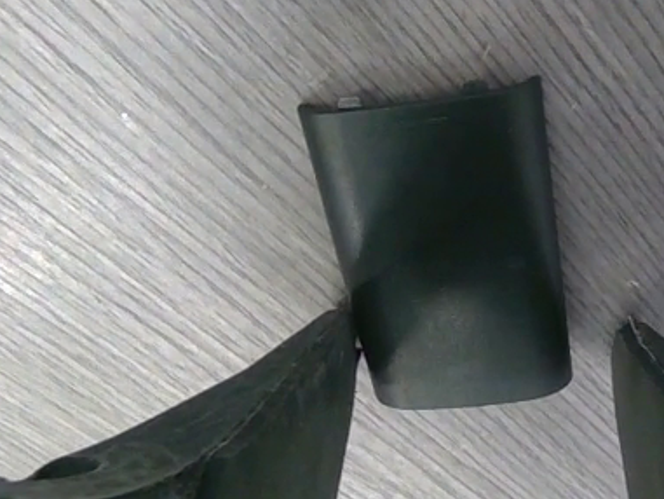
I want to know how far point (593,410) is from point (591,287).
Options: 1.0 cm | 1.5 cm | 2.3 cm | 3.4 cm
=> 3.4 cm
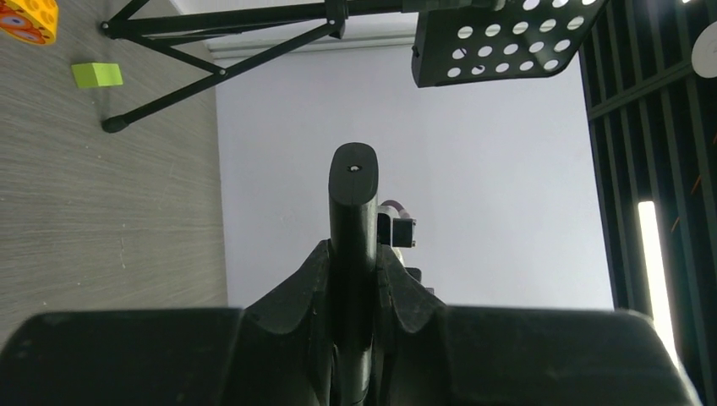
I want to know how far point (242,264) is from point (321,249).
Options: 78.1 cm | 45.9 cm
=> 78.1 cm
